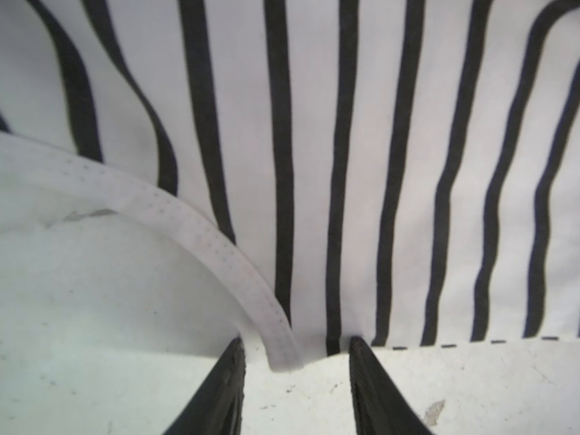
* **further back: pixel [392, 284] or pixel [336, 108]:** Pixel [392, 284].
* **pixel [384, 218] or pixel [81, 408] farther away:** Pixel [81, 408].
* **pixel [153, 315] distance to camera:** 9.0 centimeters.
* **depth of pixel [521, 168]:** 7.4 centimeters.
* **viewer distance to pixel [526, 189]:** 7.7 centimeters.
